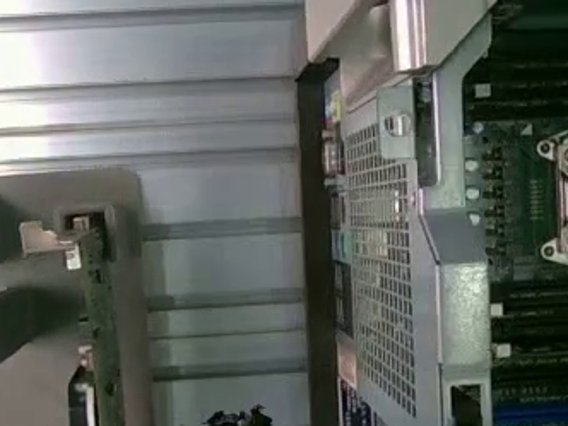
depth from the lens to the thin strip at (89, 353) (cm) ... 28
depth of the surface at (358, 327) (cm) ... 32
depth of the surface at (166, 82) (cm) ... 37
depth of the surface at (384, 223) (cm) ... 27
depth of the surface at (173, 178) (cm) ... 37
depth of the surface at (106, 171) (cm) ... 36
